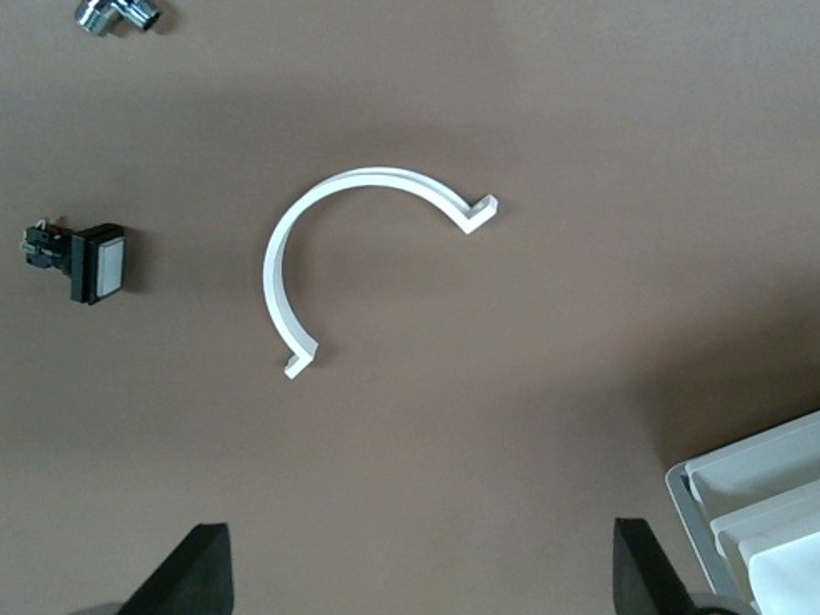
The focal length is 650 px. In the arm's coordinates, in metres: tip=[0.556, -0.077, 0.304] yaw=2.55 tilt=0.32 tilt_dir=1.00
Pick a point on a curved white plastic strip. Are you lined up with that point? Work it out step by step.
Curved white plastic strip: pixel (415, 182)
Where the gripper would land: (446, 211)
Offset right in the picture ~ -0.019 m
Offset up in the picture ~ 0.018 m
Picture right, in the arm's axes = (cos(yaw), sin(yaw)) = (cos(2.55), sin(2.55)) = (-0.830, 0.558)
Picture up, in the arm's axes = (-sin(yaw), cos(yaw)) = (-0.558, -0.830)
Move = offset right * picture right + offset up * picture up = -0.019 * (-0.830, 0.558) + 0.018 * (-0.558, -0.830) = (0.006, -0.026) m
Goal = tip + move = (0.556, -0.077) + (0.006, -0.026) = (0.562, -0.103) m
Length of the move = sqrt(0.006**2 + (-0.026)**2) = 0.027 m
Lined up (within 0.02 m)? 0.027 >= 0.02, so no
